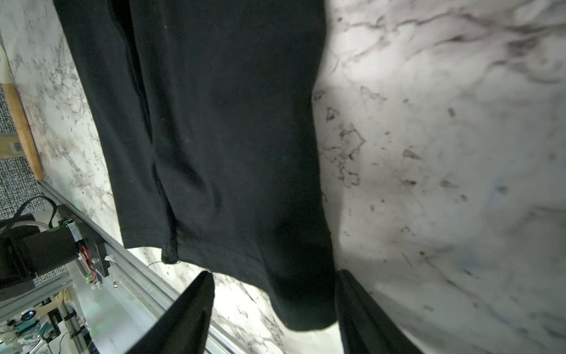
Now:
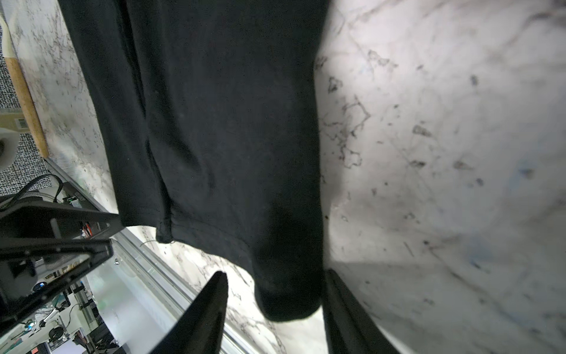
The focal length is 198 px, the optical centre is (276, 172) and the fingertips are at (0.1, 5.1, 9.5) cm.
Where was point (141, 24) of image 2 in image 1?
[148, 57]
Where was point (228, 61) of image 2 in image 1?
[232, 93]
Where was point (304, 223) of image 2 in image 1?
[311, 236]
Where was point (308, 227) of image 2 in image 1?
[316, 240]
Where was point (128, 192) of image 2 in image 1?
[131, 213]
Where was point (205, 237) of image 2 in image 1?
[212, 256]
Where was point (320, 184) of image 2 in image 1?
[323, 202]
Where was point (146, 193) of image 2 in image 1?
[150, 214]
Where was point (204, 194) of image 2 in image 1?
[211, 214]
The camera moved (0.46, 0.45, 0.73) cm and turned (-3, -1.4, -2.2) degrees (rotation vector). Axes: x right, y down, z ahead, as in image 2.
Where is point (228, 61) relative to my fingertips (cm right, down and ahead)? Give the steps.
Match in image 1: (232, 93)
Lens distortion: small, but non-square pixels can throw off triangulation
Depth by eye: about 8.1 cm
Right of the camera: about -2.0 cm
Down from the camera: about -4.2 cm
From the fingertips = (right, down, depth) - fingertips = (-2.0, -4.2, 8.1) - (0.1, 5.1, 9.5) = (-2.1, -9.3, -1.4) cm
Between the fingers? no
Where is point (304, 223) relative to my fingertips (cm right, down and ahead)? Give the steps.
Match in image 1: (311, 236)
Lens distortion: small
Corrected for the turn = (311, 236) rotated by (3, 1.4, 2.2) degrees = (313, 226)
Disparity in x = 313 - 304 = 9 px, too small to triangulate
Depth by eye: about 8.9 cm
Right of the camera: about 1.3 cm
Down from the camera: about 2.1 cm
From the fingertips = (right, down, depth) - fingertips = (1.3, 2.1, 8.9) - (0.1, 5.1, 9.5) = (1.2, -3.0, -0.6) cm
Between the fingers? no
